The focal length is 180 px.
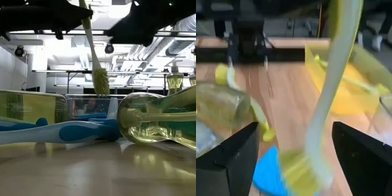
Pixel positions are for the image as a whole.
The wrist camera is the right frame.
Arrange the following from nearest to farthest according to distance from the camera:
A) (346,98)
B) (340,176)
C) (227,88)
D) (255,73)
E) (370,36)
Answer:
(340,176) → (227,88) → (346,98) → (255,73) → (370,36)

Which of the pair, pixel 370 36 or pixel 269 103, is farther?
pixel 370 36

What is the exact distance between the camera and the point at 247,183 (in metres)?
0.080

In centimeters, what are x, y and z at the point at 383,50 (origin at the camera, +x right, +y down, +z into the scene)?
(144.9, -76.7, 296.5)

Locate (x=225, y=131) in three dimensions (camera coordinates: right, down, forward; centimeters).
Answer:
(-13.7, 6.7, 34.5)

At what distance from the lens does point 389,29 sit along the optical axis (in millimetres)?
3213

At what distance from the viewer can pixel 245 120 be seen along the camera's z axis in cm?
37.2

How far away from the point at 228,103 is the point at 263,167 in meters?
0.131

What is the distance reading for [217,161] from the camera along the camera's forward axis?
0.192 feet

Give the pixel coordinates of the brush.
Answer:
(333, 70)

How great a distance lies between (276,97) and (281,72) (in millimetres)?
116

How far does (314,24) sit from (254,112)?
306.6 centimetres

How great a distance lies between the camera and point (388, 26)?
10.417 ft

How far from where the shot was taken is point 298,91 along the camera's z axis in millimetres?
476

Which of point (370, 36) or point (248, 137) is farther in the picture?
point (370, 36)

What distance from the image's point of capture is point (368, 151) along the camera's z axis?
7.2cm

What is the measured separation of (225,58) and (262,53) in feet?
0.371

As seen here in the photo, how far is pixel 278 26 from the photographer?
9.734 ft
